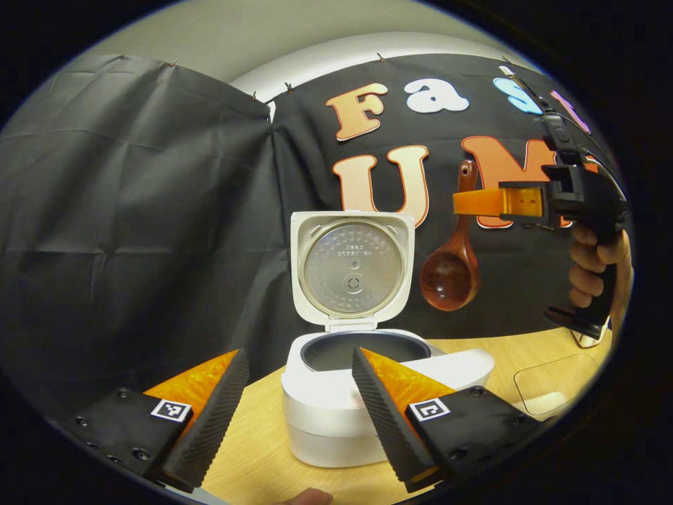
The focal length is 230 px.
what is distance of the spot at (252, 414) to the camera
Reply in plain English.
The estimated depth of the spot at (252, 414) from the camera is 10.0 in.

Compared with the spot at (398, 249), is the spot at (335, 98) farther from the camera?
yes

Of the spot at (392, 399) and the spot at (327, 203), which sits deeper in the scene? Reply in plain English.
Between the spot at (392, 399) and the spot at (327, 203), the more distant from the lens is the spot at (327, 203).

Where along the depth axis is the spot at (424, 303), counting from the camera? Reply in plain English.
The range from the camera to the spot at (424, 303) is 26.3 in.

